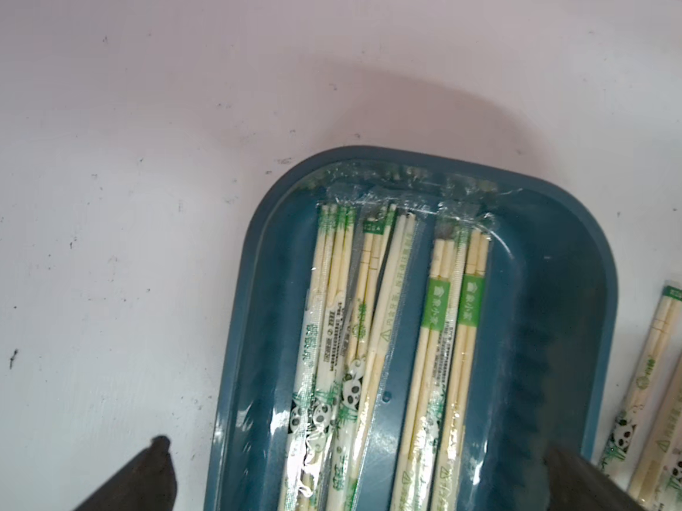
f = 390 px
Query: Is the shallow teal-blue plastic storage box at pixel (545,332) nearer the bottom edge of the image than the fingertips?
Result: No.
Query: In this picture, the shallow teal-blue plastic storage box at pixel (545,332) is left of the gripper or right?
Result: Right.
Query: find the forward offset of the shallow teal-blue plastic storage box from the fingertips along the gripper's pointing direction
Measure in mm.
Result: 104 mm.
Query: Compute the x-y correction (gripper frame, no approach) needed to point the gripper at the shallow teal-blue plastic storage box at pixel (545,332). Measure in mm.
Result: 101 mm to the right, 41 mm down.
